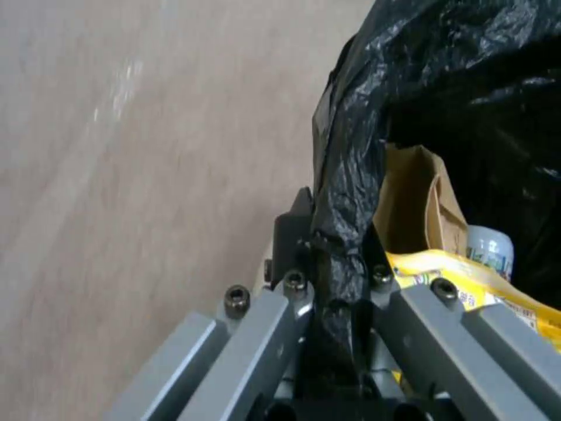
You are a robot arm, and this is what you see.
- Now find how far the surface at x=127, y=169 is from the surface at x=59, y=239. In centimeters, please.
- ~11.1 cm
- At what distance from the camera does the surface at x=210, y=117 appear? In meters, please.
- ~0.465 m
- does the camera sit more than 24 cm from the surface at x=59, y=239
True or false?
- true
